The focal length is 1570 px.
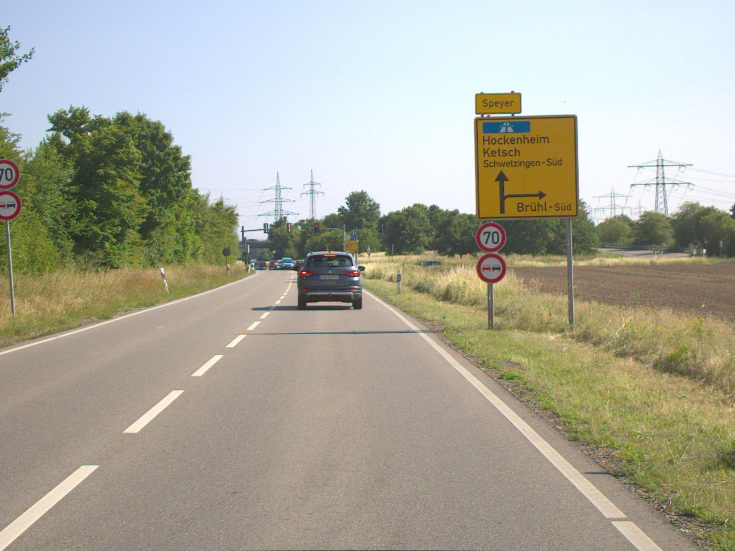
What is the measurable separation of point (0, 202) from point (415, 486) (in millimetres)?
27654

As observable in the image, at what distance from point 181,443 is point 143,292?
37.5 metres

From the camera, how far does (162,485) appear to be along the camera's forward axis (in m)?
10.2

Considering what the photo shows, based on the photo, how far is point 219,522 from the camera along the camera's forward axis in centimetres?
882

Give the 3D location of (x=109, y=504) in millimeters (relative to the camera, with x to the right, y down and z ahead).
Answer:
(-1545, 1364, 9424)

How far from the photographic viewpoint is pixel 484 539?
330 inches

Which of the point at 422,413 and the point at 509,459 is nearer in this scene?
the point at 509,459

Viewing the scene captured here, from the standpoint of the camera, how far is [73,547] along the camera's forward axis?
8053 millimetres

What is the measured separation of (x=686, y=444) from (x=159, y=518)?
5.04 metres

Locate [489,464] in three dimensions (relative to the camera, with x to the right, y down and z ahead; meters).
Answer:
(0.87, 1.33, 11.16)

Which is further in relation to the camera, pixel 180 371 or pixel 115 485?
pixel 180 371

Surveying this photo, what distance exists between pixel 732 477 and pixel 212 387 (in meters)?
8.22

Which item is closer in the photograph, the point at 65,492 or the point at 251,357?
the point at 65,492

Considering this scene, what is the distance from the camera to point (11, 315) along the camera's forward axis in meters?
29.9

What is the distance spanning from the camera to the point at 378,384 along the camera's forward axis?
1780cm

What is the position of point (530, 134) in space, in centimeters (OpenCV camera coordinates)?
(317, -273, 3068)

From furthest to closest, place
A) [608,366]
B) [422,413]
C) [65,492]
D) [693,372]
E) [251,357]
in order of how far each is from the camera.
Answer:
1. [251,357]
2. [608,366]
3. [693,372]
4. [422,413]
5. [65,492]

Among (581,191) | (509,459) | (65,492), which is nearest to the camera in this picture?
(65,492)

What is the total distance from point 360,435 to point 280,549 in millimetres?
4868

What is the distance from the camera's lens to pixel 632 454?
11.8 m

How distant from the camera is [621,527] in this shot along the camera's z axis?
8.64m

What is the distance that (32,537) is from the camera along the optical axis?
27.6 feet

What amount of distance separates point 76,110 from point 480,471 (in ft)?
193
